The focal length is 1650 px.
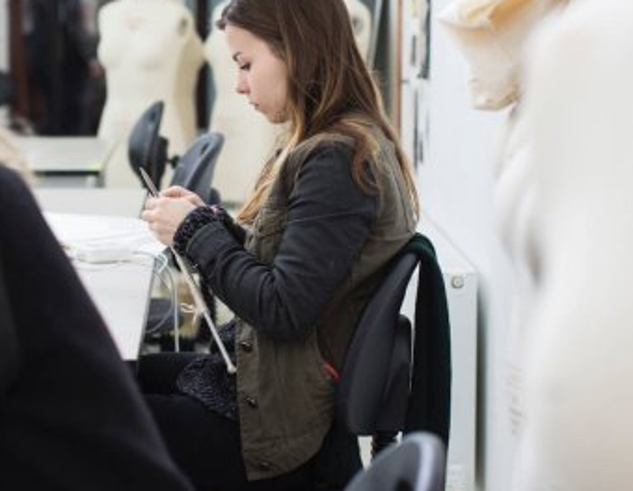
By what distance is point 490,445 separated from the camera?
332 cm

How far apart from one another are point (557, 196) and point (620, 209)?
0.06 metres

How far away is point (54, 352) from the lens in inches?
51.8

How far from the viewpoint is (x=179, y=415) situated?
2350 mm

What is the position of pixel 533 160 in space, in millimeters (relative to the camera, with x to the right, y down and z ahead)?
(123, -48, 938)

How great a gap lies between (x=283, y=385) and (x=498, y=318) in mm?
928

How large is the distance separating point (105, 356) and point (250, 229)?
1256 millimetres

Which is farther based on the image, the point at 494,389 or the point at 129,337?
the point at 494,389

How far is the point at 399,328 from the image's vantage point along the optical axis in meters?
2.30

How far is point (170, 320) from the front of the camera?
11.1ft

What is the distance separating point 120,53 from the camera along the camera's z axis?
22.6ft

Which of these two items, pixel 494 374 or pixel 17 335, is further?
pixel 494 374

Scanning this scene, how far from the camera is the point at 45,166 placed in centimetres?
550

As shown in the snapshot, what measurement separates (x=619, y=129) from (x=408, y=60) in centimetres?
455

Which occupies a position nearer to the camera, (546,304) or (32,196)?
(546,304)

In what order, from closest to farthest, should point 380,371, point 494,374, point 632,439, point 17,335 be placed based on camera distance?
point 632,439, point 17,335, point 380,371, point 494,374

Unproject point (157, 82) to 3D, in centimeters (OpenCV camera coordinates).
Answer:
(-66, -68, 688)

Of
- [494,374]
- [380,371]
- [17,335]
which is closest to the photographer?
[17,335]

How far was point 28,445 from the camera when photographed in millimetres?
1311

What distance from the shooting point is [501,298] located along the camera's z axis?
3.09 m

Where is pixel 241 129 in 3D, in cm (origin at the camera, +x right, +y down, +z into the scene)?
(-30, -47, 660)

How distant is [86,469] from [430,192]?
356cm

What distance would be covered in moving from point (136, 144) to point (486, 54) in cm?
386
